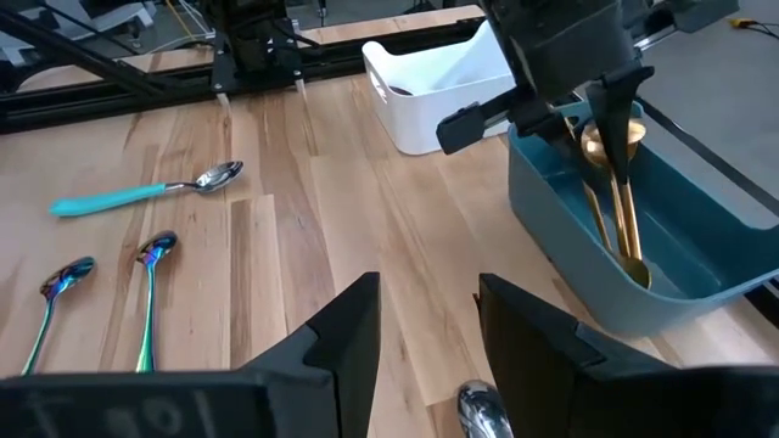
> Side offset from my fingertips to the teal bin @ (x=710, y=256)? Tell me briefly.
Estimate: 0.251 m right.
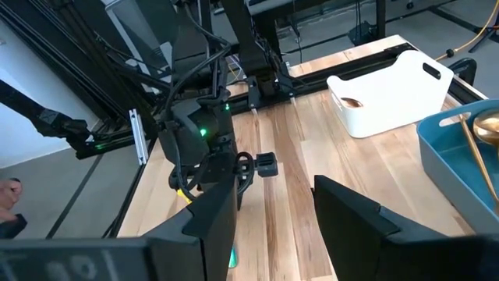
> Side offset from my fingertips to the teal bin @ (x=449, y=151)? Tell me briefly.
Estimate: 0.309 m right.
